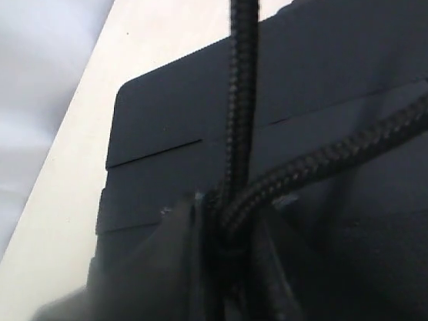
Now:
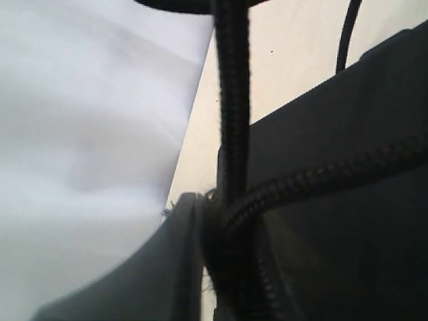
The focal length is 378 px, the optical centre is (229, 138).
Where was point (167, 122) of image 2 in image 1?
[67, 46]
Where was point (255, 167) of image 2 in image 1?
[156, 104]
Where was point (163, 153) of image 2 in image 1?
[58, 80]
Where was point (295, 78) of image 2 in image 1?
[214, 22]
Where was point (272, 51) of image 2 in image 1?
out of view
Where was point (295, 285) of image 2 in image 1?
on the gripper
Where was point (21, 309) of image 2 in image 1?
out of view
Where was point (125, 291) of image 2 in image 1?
on the gripper
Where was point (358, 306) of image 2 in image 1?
on the gripper
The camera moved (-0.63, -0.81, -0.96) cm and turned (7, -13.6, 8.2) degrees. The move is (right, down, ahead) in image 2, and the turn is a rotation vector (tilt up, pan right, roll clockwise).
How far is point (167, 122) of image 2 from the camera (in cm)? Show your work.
In image 1: (67, 46)
Lens distortion: small
With the camera's turn undone = (67, 46) rotated by (-7, 13.6, -8.2) degrees = (160, 114)
Parallax in y = 114 - 122 = -8 px, too small to triangulate
Depth by eye ≈ 50.2 cm
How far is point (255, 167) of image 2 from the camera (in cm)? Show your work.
In image 1: (156, 104)
Lens distortion: small
With the camera's turn undone = (156, 104) rotated by (-7, 13.6, -8.2) degrees = (246, 155)
Parallax in y = 155 - 167 = -12 px
Pixels from centre = 155 - 138 = 17 px
Depth = (focal length · move down - pixels from centre · move ahead) / parallax = (378 · (-0.81) - 17 · (-0.96)) / (-12) = (-306.18 - (-16.32)) / (-12) = -289.86 / (-12) = 24.2 cm
